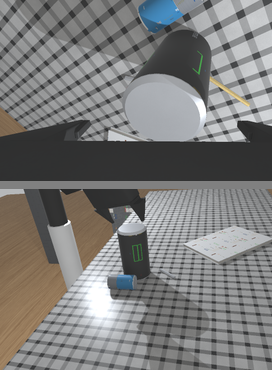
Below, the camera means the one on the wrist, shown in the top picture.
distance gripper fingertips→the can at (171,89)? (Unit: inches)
0.9
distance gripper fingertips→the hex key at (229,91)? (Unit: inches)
5.9
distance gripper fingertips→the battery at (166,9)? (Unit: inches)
4.6
